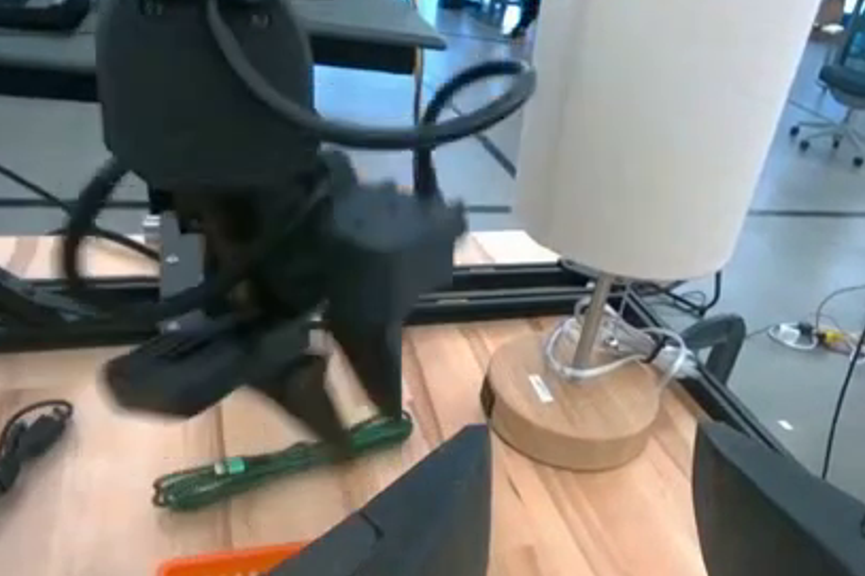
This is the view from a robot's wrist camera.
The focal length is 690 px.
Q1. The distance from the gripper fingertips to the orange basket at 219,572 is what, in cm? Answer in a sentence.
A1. Measured from the fingertips, the orange basket at 219,572 is 29.1cm away.

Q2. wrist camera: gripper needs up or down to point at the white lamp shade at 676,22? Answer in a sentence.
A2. Going by the hand-eye camera, the hand must shift toward the white lamp shade at 676,22 up.

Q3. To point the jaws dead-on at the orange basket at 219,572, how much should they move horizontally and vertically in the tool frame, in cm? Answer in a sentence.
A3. In the gripper's own frame, pointing the fingers straight at the orange basket at 219,572 calls for a shift of 16.2cm to the left and 16.9cm down.

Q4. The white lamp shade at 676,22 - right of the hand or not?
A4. Yep.

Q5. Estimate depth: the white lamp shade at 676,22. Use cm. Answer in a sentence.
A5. From the lens, the white lamp shade at 676,22 is about 34.9cm away.

